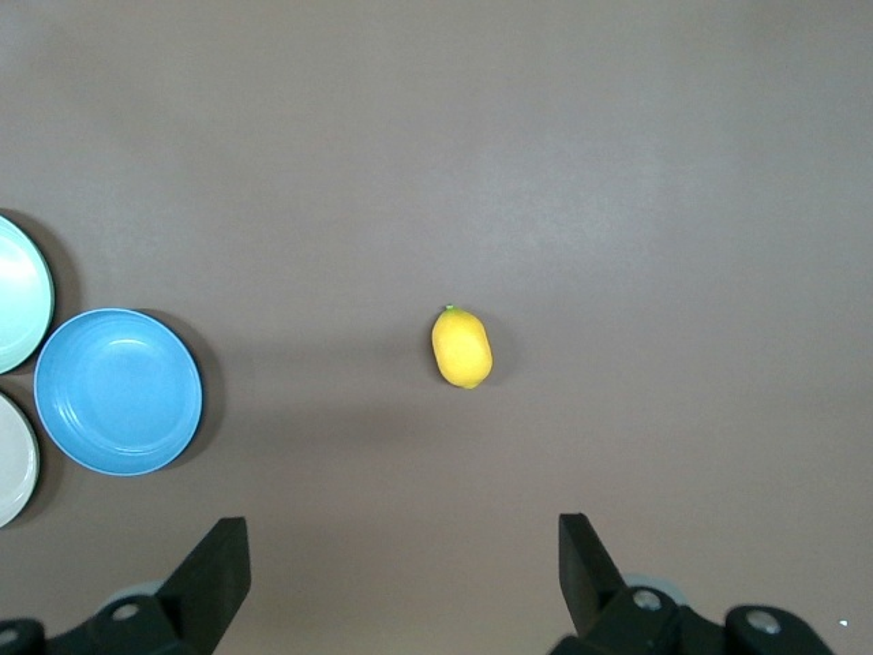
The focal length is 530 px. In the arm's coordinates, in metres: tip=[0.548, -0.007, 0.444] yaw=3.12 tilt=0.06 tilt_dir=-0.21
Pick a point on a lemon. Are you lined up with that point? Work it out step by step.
Lemon: pixel (459, 337)
Spot straight below the gripper: (449, 348)
Gap right in the image ≈ 0.010 m
Gap up in the image ≈ 0.011 m
Image right, in the arm's axes = (cos(yaw), sin(yaw)) = (cos(3.12), sin(3.12)) = (-1.000, 0.022)
Image up, in the arm's axes = (-sin(yaw), cos(yaw)) = (-0.022, -1.000)
Move = gap right × image right + gap up × image up = 0.010 × (-1.000, 0.022) + 0.011 × (-0.022, -1.000) = (-0.010, -0.011) m
Target = tip + move = (0.548, -0.007) + (-0.010, -0.011) = (0.538, -0.018) m
Length of the move = √((-0.010)² + (-0.011)²) = 0.015 m
Lined up (within 0.02 m)? 0.015 < 0.02, so yes
